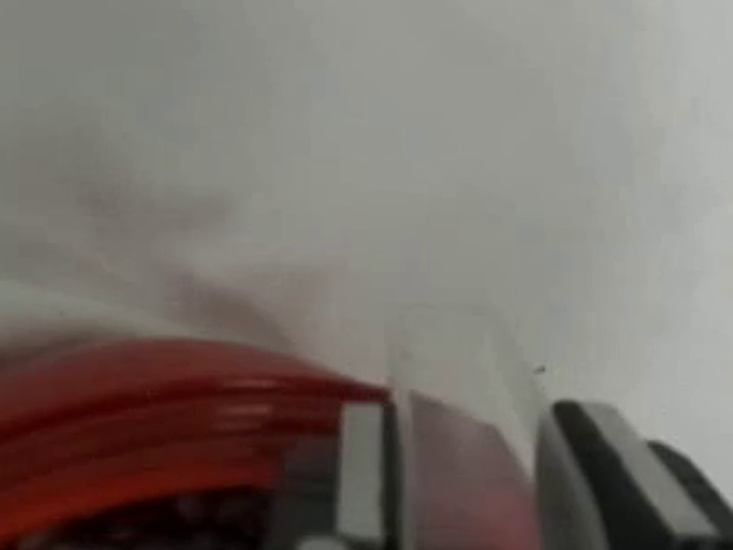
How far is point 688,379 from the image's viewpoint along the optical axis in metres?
0.292

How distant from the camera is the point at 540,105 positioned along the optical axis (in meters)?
0.244

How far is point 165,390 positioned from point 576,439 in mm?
57

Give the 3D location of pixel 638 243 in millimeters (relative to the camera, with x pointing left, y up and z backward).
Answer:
(-52, 6, -268)

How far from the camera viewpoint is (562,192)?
255mm

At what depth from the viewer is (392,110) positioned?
0.769 feet

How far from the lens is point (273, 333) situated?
0.825 feet

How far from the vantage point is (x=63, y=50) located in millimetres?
210

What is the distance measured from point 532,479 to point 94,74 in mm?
97

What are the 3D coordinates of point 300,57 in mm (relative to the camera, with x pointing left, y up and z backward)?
(11, 36, -224)

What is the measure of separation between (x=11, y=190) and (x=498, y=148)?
0.284 ft

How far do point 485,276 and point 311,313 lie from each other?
0.114 feet

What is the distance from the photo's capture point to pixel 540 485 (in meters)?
0.170

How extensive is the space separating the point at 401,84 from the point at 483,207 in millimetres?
32

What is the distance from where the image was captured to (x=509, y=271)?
26.1 cm

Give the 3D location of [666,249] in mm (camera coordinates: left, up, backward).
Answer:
(-58, 5, -271)

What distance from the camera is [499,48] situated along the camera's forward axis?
0.235m
